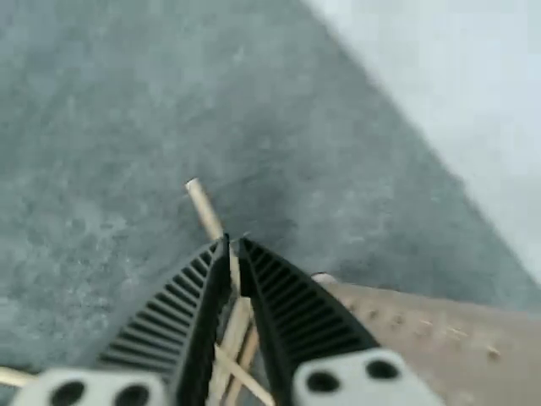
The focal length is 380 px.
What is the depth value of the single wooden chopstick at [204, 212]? The camera is 23.8 cm from the single wooden chopstick at [204, 212].
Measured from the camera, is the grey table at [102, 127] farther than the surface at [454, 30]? no
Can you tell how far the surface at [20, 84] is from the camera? 20.2 cm or so.
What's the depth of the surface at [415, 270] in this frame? I'd say 31.8 cm.
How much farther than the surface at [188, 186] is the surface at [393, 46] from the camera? Approximately 6.6 cm.
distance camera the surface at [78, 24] The surface at [78, 24] sits about 22.1 cm away.
